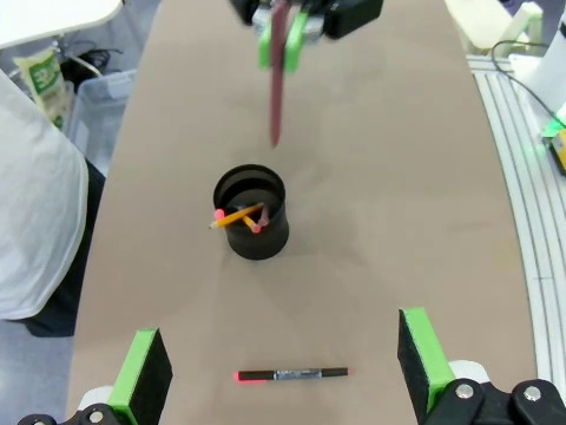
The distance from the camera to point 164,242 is 56.8 cm.
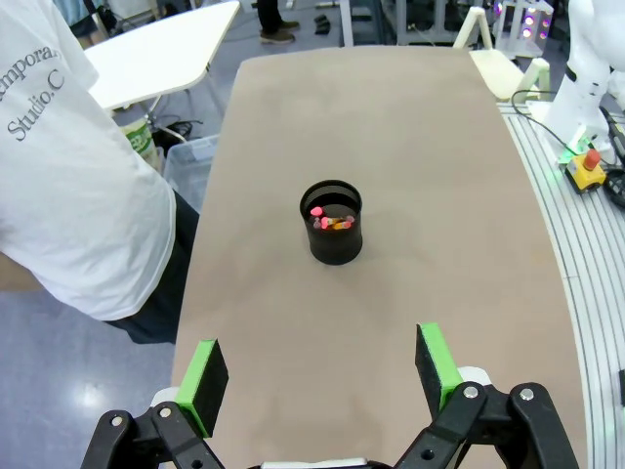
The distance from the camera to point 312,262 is 53.7 cm.
